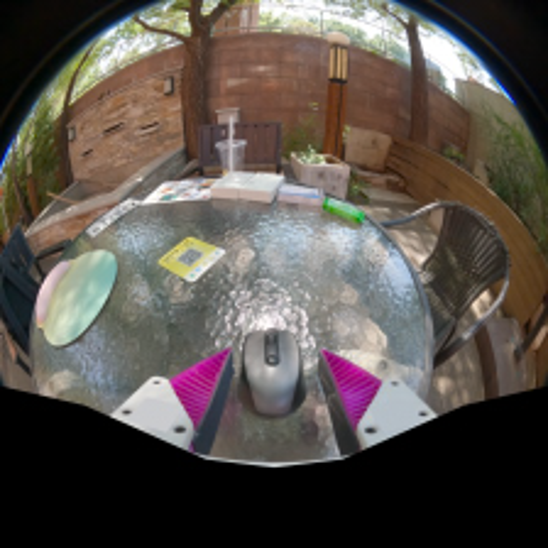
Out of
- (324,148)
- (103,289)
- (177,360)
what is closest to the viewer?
(177,360)

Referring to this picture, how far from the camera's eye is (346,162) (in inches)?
117.31

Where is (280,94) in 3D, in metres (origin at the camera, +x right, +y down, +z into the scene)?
(0.087, -2.700, 2.360)

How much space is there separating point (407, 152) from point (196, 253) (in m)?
3.45

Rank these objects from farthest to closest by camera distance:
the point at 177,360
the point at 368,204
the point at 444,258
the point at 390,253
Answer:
1. the point at 368,204
2. the point at 444,258
3. the point at 390,253
4. the point at 177,360

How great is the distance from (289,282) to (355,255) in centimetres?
13.2

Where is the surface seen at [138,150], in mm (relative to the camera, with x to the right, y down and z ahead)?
(-2160, -1949, 2432)

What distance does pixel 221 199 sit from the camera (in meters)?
0.48

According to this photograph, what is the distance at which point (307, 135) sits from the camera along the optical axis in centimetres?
287.7

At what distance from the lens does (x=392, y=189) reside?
2676 mm

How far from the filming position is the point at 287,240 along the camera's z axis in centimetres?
36.2

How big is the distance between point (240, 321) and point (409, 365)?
214 mm

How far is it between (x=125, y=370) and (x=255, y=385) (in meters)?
0.16

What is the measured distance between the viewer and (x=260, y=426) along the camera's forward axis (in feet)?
0.53

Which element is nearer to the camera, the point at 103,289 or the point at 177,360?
the point at 177,360

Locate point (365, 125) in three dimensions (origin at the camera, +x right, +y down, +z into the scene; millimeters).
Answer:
(1510, -2433, 2656)

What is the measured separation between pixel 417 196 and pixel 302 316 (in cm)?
318.0

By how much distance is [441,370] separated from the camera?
0.82 meters

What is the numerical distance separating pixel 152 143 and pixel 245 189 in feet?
10.57

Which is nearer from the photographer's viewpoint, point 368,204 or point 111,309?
point 111,309

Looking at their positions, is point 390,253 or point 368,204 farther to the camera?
point 368,204

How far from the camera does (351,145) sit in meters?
2.78

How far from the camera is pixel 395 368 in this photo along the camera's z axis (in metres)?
0.20
